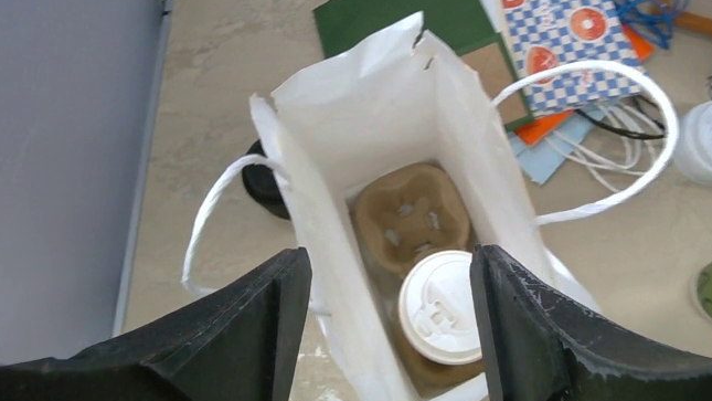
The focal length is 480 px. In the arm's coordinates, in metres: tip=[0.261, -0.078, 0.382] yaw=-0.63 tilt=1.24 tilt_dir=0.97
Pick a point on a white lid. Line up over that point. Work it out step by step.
White lid: pixel (435, 299)
Where the gripper would land: (426, 328)
Gap right in the image: about 0.007 m
Gap up in the image: about 0.021 m
Image right, in the arm's axes = (cos(yaw), sin(yaw)) = (cos(-0.63), sin(-0.63)) = (0.808, -0.589)
Image up, in the arm's axes = (-sin(yaw), cos(yaw)) = (0.589, 0.808)
Move = gap right * image right + gap up * image up = 0.007 * (0.808, -0.589) + 0.021 * (0.589, 0.808) = (0.018, 0.013) m
New position = tip + move = (0.261, -0.078) + (0.018, 0.013) = (0.279, -0.065) m
Length of the move = sqrt(0.018^2 + 0.013^2) = 0.022 m
Lined up before the move (within 0.02 m)? 0.022 >= 0.02, so no
